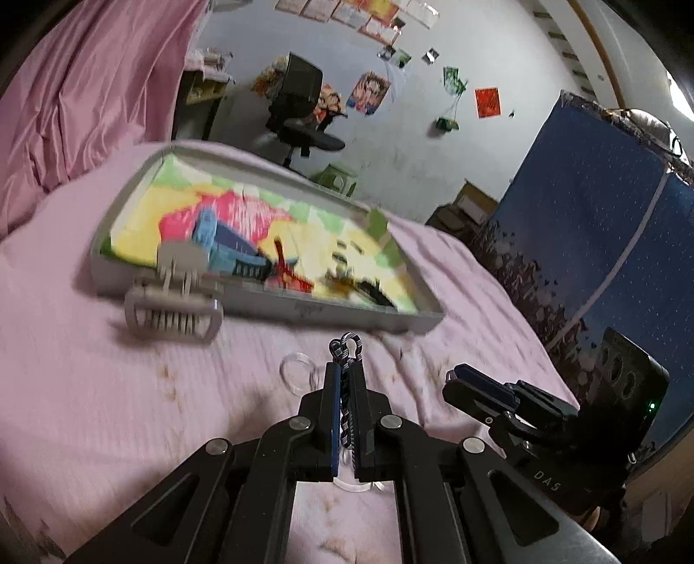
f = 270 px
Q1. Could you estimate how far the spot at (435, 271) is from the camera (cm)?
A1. 46.9 cm

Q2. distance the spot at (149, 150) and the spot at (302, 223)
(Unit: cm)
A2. 32.7 cm

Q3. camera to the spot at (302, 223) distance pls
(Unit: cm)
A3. 34.2 cm

